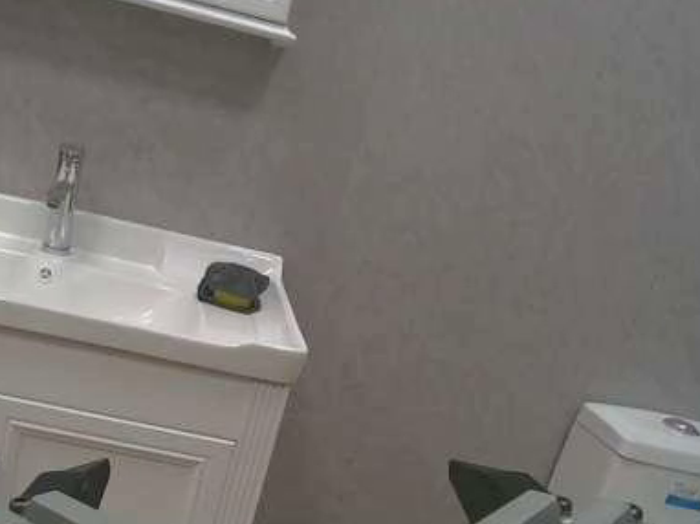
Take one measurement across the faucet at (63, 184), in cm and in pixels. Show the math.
Physical size: about 18.3 cm
Edges: (56, 251), (68, 144)
Size in pixels = sqrt((68 - 56)^2 + (251 - 144)^2) = 108 px
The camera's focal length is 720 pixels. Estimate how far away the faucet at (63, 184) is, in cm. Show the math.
Depth = focal length * physical size / size in pixels = 720 * 18.3 / 108 = 122.0 cm
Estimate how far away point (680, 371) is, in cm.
137.0
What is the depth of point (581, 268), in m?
1.312
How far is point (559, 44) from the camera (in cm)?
120.2
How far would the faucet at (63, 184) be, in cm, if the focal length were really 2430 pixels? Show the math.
Depth = focal length * physical size / size in pixels = 2430 * 18.3 / 108 = 411.8 cm
